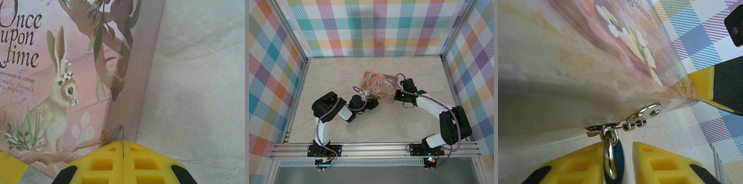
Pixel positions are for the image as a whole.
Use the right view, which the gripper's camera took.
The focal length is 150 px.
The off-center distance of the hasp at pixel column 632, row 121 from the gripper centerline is 6 millimetres to the right.
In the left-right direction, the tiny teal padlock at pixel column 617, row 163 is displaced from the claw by 1 millimetre to the left.
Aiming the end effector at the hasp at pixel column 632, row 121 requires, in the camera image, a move up.
